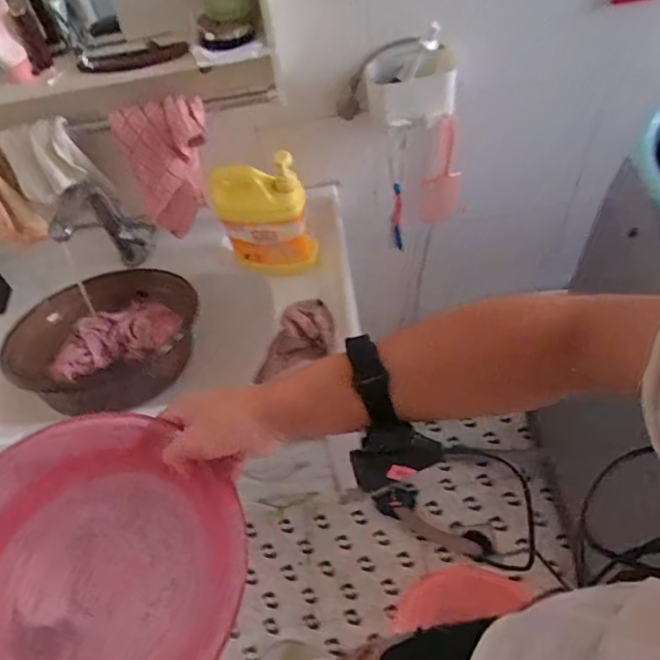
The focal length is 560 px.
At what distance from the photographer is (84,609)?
0.441 metres

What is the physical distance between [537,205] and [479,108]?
272 mm

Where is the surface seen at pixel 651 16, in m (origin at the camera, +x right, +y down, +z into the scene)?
(0.448, -0.437, 0.815)

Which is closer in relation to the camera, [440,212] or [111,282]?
[111,282]

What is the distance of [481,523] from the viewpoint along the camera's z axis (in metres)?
1.369

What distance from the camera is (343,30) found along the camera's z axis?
3.093ft

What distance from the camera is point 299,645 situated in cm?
121.1

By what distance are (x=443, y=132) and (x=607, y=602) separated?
2.248 ft

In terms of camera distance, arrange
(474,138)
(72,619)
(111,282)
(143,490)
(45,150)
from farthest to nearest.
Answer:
(474,138), (111,282), (45,150), (143,490), (72,619)

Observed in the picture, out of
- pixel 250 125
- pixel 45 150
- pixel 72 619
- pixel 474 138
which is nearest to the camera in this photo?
pixel 72 619

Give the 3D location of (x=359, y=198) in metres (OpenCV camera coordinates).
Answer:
(0.054, -0.250, 1.073)

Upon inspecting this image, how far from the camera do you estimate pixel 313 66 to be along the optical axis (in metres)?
1.105

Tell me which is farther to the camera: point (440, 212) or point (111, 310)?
point (440, 212)

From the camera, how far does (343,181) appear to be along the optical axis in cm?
103.2

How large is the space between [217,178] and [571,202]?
2.555 feet

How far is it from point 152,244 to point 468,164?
24.72 inches

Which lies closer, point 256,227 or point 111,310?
point 256,227

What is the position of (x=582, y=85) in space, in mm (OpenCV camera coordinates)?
(411, -400, 946)

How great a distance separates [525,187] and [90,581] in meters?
1.077

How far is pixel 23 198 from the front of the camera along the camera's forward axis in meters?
0.851

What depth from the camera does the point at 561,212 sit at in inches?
48.09

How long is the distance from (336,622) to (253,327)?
737 millimetres

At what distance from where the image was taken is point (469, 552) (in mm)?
1343
